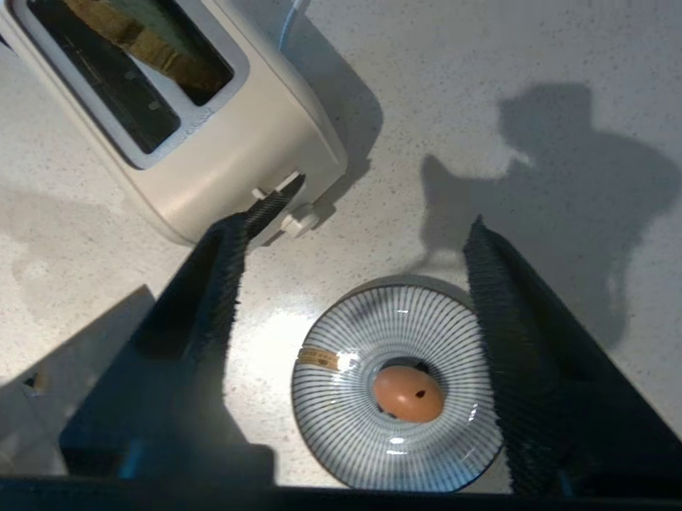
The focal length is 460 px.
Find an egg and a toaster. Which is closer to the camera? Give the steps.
Egg: pixel (408, 392), depth ≈ 33.2 cm
Toaster: pixel (202, 150), depth ≈ 26.7 cm
Depths: 26.7 < 33.2
Closer to the camera: toaster
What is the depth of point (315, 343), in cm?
37.2
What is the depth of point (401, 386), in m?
0.336
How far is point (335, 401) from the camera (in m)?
0.377
